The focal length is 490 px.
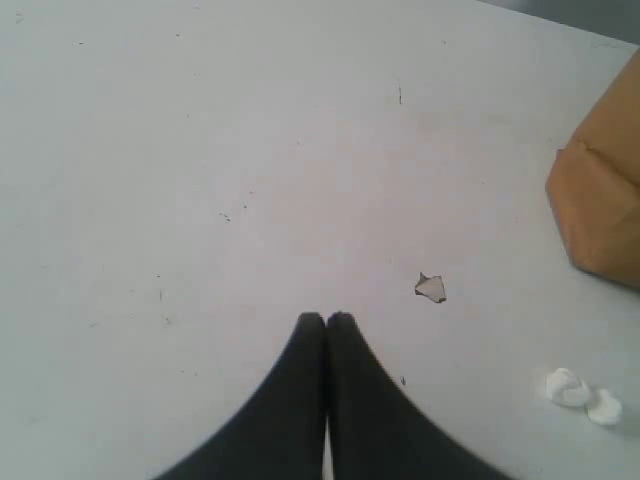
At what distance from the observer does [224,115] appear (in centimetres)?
38.0

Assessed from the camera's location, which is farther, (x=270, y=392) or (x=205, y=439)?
(x=205, y=439)

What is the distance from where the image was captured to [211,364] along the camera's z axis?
0.249 meters

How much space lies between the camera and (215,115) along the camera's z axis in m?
0.377

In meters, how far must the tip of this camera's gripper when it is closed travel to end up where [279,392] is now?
0.039

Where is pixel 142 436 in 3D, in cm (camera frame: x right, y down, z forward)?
(-7.8, 9.7, 22.1)

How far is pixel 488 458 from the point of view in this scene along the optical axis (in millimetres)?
252

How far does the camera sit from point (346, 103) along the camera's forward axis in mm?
429

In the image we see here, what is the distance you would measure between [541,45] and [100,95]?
507mm

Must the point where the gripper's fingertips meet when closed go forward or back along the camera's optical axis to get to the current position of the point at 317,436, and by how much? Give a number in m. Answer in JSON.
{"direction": "back", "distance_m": 0.048}

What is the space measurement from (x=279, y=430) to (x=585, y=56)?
677mm

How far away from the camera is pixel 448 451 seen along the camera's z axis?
0.065 meters

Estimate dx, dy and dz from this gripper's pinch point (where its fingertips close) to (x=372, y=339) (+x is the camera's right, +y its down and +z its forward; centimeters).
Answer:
(2.9, 3.8, 16.1)

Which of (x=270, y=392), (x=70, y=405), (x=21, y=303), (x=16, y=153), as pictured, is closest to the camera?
(x=270, y=392)

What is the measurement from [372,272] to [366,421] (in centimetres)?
24.2

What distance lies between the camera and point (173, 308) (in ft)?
0.868

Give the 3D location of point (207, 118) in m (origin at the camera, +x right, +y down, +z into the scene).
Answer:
(-0.084, -0.075, 0.374)

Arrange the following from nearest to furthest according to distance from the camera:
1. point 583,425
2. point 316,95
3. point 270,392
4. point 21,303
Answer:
1. point 270,392
2. point 21,303
3. point 583,425
4. point 316,95

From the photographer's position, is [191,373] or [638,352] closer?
[191,373]

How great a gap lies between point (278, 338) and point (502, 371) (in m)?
0.133

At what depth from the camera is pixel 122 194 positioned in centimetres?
30.7

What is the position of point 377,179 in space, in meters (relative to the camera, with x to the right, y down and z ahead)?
(0.045, -0.029, 0.374)

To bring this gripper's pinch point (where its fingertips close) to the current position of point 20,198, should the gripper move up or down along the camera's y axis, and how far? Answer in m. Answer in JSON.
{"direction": "up", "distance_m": 0.043}

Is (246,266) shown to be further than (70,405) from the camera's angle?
Yes

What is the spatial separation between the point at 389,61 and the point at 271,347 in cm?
33.7

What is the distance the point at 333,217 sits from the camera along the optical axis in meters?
0.337

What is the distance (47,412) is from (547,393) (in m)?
0.260
